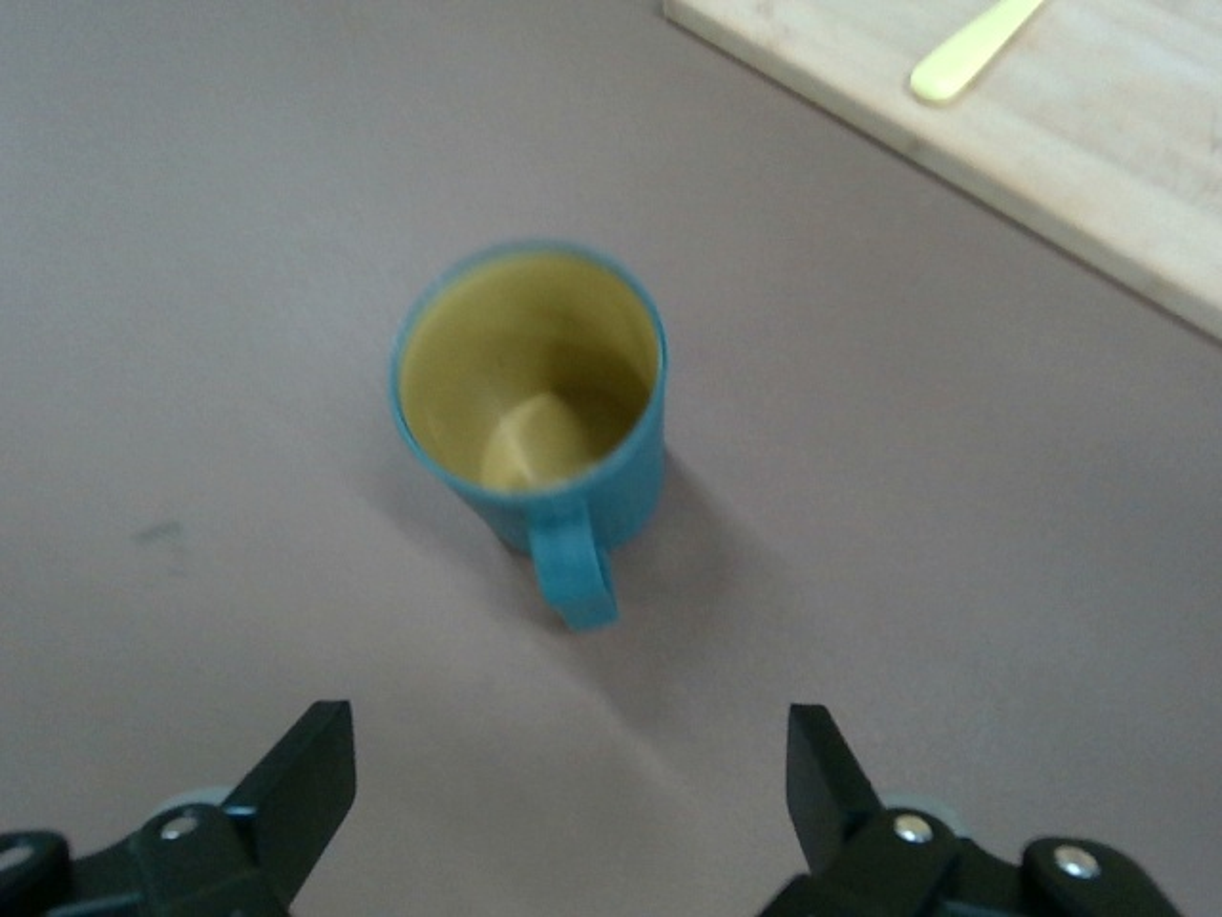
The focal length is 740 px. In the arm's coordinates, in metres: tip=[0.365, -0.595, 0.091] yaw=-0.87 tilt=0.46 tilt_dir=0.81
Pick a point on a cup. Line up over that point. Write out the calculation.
Cup: pixel (527, 363)
Going straight down, the gripper lands at: (608, 749)
Gap right in the picture ~ -0.026 m
Gap up in the picture ~ 0.137 m
Picture right, in the arm's axes = (cos(yaw), sin(yaw)) = (cos(-0.87), sin(-0.87)) = (0.645, -0.764)
Picture up, in the arm's axes = (-sin(yaw), cos(yaw)) = (0.764, 0.645)
Move = gap right * picture right + gap up * picture up = -0.026 * (0.645, -0.764) + 0.137 * (0.764, 0.645) = (0.088, 0.108) m
New position = tip + move = (0.365, -0.595) + (0.088, 0.108) = (0.453, -0.487) m
Length of the move = sqrt(0.088**2 + 0.108**2) = 0.139 m
Lined up before the move (within 0.02 m)? 0.139 >= 0.02, so no
